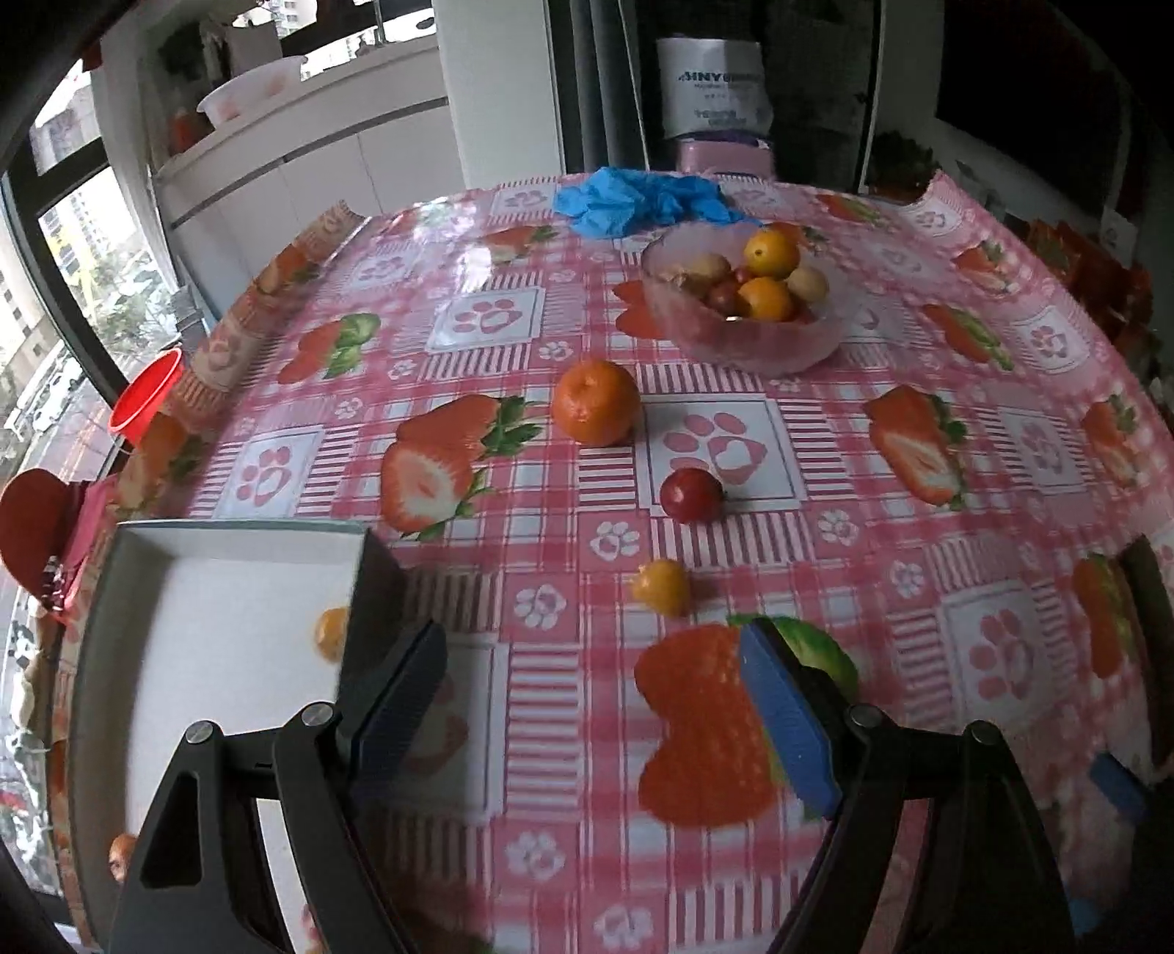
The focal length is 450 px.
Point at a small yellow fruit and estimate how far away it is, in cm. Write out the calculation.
Location: (662, 581)
Edge pixels: (629, 588), (689, 588)
Apparent size = 689 − 629 = 60 px
Physical size ≈ 2.2 cm
Distance = focal length × physical size / apparent size = 450 × 2.2 / 60 = 16.5 cm
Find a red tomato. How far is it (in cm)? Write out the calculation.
Location: (690, 492)
Edge pixels: (659, 495), (723, 495)
Apparent size = 723 − 659 = 64 px
Physical size ≈ 2.6 cm
Distance = focal length × physical size / apparent size = 450 × 2.6 / 64 = 18.3 cm
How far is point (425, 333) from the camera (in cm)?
28.1
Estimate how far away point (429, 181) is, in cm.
102.1
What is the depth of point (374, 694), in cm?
7.9
